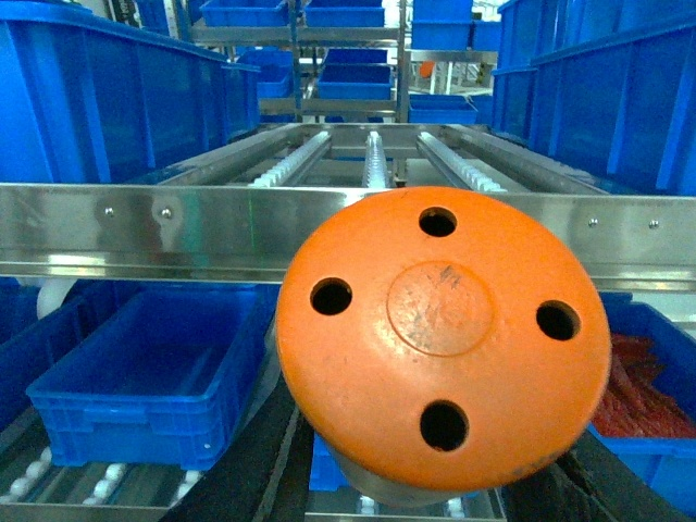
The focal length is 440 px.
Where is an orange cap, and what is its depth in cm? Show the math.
Pixel: (440, 347)
Endpoints: (291, 264), (590, 414)
Size in the image = √((590 − 291)² + (414 − 264)²) = 335 px
Physical size ≈ 5.1 cm
Depth = focal length × physical size ÷ size in the image = 440 × 5.1 ÷ 335 = 6.7 cm
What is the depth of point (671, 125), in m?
0.41
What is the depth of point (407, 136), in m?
1.25
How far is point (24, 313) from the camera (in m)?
1.08
